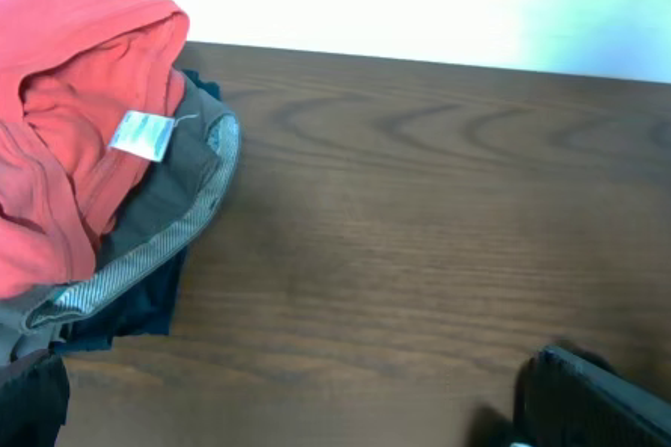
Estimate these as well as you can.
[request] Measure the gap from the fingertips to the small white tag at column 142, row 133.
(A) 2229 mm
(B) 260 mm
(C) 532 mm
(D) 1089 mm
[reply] (B) 260 mm
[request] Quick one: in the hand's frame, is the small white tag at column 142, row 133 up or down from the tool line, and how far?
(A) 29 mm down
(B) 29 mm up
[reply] (A) 29 mm down
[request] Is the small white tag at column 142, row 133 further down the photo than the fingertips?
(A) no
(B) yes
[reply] (A) no
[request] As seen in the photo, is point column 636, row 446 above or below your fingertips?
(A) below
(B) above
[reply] (A) below
